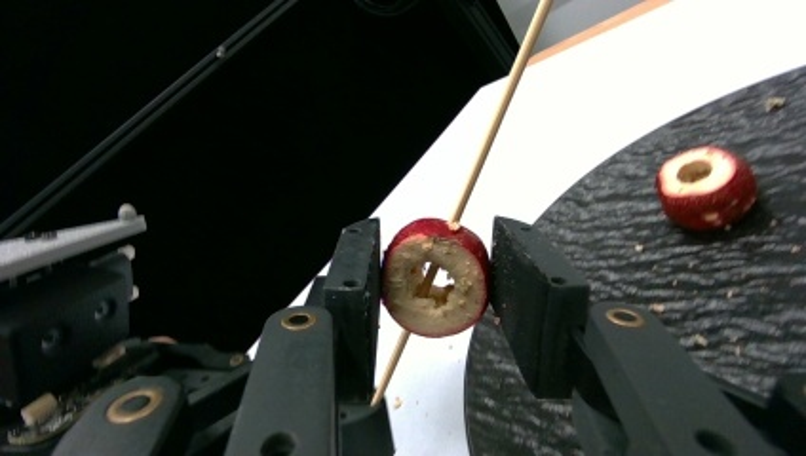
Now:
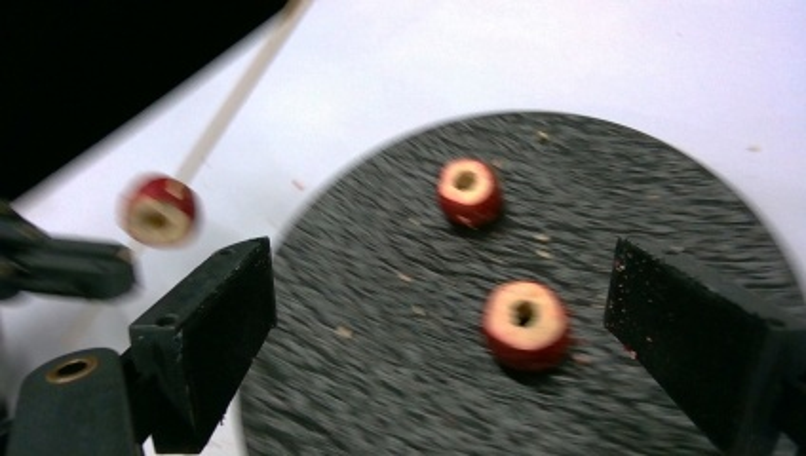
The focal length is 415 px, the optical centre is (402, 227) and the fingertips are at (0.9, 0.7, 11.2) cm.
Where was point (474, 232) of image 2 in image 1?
[726, 230]
